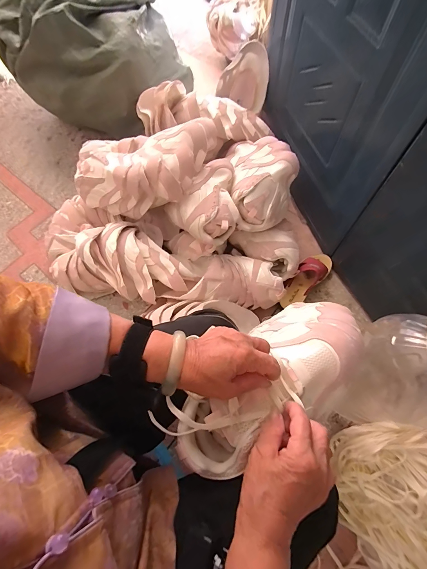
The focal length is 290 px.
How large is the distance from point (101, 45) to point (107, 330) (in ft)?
3.113

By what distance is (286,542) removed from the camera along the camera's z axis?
0.239 meters

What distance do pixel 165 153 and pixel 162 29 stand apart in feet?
2.183

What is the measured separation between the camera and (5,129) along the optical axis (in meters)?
1.212

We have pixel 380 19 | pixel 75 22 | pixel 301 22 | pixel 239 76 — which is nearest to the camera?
pixel 380 19

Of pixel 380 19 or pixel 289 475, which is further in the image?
pixel 380 19

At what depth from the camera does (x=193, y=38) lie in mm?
1467

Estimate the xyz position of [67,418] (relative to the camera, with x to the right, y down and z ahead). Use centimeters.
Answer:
(-15.5, 14.2, 30.3)

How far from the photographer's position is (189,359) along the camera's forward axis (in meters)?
0.284

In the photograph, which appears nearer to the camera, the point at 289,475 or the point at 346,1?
the point at 289,475

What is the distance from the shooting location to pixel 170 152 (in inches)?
27.96

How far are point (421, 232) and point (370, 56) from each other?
0.351 metres

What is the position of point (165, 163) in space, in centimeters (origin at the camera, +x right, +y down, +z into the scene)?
(-12.0, -29.9, 70.7)

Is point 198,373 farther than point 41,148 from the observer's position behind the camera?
No

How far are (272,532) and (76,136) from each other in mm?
1398

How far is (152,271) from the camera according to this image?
0.756m

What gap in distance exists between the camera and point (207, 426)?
0.326m

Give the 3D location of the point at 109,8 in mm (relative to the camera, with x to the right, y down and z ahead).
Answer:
(-303, -809, 837)

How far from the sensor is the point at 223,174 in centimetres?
75.0

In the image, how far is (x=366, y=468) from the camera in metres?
0.530

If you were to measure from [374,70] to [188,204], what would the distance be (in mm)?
462

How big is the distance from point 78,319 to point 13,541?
154 millimetres

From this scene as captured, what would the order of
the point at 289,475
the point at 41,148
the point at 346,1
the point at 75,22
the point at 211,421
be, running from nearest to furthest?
1. the point at 289,475
2. the point at 211,421
3. the point at 346,1
4. the point at 75,22
5. the point at 41,148
